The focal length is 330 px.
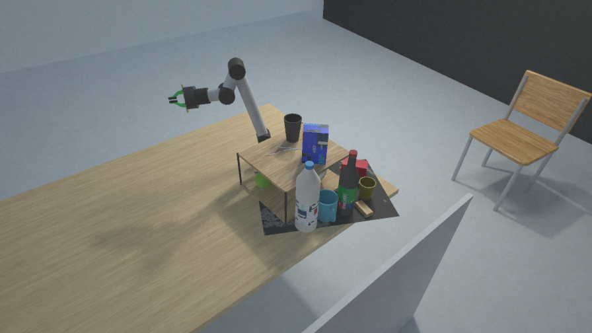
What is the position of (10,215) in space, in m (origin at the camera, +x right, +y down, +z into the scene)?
(-1.151, 0.198, 1.330)

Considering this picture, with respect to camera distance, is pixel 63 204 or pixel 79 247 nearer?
pixel 79 247

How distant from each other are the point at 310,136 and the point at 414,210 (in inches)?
58.07

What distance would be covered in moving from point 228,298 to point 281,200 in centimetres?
46.8

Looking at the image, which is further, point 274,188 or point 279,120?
point 279,120

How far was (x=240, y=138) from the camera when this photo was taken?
178.3cm

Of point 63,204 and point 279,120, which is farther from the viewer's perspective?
point 279,120

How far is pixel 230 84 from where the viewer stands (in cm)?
131.3

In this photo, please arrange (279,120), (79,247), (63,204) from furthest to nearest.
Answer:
(279,120) → (63,204) → (79,247)

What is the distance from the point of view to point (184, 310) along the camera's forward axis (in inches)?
41.04

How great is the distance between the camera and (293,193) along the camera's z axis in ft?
4.729

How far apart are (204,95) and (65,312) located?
0.866 metres

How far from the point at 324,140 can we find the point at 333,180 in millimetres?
306

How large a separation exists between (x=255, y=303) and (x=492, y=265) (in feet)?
4.838

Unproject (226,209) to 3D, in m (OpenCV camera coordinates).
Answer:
(-0.288, 0.181, 1.378)

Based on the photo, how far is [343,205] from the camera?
4.356 ft

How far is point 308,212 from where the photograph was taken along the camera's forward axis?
4.004ft

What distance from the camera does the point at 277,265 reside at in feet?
3.851

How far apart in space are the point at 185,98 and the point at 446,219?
1077 millimetres

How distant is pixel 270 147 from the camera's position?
4.679 ft

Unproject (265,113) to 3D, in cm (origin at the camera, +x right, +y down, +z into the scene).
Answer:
(-18.1, -31.6, 198.8)

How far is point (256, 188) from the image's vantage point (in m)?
1.463

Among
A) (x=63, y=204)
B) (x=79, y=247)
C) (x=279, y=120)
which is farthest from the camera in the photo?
(x=279, y=120)
